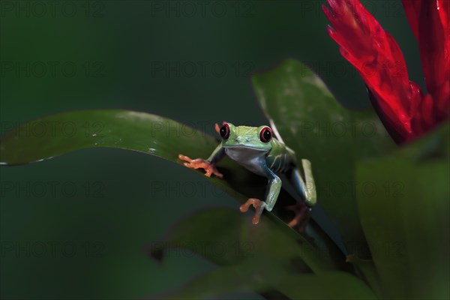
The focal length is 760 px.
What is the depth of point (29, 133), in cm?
24.4
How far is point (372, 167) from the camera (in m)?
0.200
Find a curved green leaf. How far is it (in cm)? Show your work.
Position in the image: (323, 139)
Endpoints: (283, 62), (367, 254)
Apparent span = √((367 − 283)² + (254 − 62)²) = 210 px
Physical span ≈ 7.5 cm
Depth = focal length × physical span ÷ apparent span = 760 × 7.5 ÷ 210 = 27.1 cm
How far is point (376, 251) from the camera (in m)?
0.227
